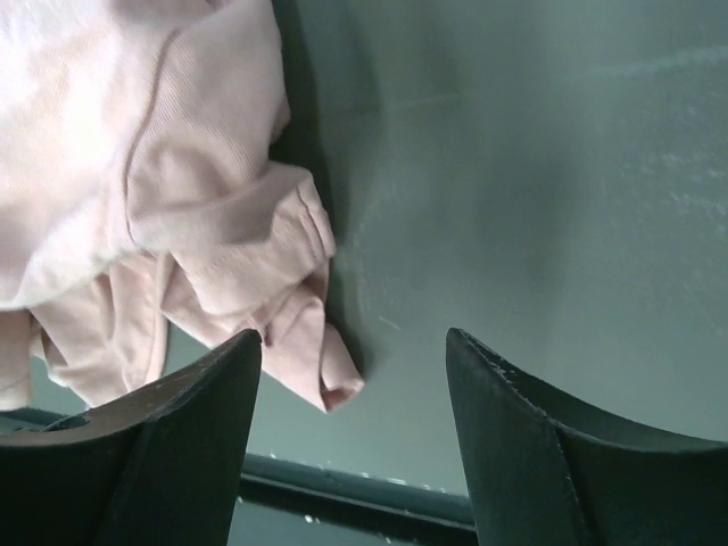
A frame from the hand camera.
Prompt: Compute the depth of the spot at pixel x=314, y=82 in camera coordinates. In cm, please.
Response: About 17.4 centimetres.

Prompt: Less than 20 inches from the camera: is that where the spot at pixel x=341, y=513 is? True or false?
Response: True.

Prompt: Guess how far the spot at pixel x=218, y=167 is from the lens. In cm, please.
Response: Its depth is about 11.6 centimetres.

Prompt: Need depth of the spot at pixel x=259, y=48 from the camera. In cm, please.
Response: Depth: 12.4 centimetres.

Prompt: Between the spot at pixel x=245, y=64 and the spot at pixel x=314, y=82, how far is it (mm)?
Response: 59 millimetres

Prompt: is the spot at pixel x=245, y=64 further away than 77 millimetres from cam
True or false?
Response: True.

